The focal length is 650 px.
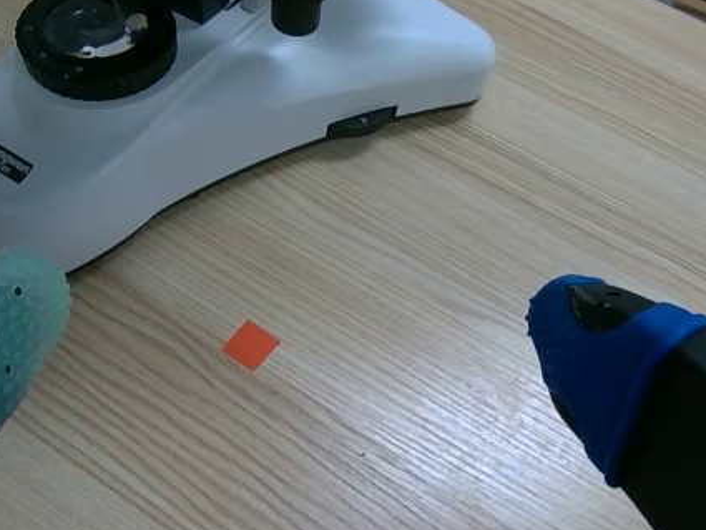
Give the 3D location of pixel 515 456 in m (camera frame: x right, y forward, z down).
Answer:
(0.072, 0.286, 0.085)

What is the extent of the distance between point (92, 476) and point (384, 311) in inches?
5.80

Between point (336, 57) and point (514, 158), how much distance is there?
0.398 feet

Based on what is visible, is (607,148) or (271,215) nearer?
(271,215)

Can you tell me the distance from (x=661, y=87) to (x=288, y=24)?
271 mm

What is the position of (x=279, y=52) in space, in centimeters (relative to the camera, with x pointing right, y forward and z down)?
(-3.5, 31.0, -10.1)

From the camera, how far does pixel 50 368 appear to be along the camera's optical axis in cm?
27.9

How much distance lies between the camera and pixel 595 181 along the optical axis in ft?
1.235

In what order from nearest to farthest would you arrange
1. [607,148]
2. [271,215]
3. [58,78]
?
[58,78], [271,215], [607,148]

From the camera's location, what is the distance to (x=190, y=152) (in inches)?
11.47

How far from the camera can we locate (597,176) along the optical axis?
0.378 m

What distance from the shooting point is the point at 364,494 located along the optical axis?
26.9cm

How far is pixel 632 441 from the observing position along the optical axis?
94 mm

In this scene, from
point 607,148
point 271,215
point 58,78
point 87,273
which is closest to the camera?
point 58,78

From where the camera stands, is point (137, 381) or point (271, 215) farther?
point (271, 215)

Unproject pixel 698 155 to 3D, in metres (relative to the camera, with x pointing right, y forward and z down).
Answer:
(0.212, 0.399, -0.067)

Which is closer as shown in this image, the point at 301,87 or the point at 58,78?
the point at 58,78

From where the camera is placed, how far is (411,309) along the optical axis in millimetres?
317

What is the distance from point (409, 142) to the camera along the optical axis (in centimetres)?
37.3

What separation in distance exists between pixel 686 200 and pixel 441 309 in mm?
173

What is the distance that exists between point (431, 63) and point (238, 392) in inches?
7.78

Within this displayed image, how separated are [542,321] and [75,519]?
0.218 meters

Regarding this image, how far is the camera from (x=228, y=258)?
319 mm
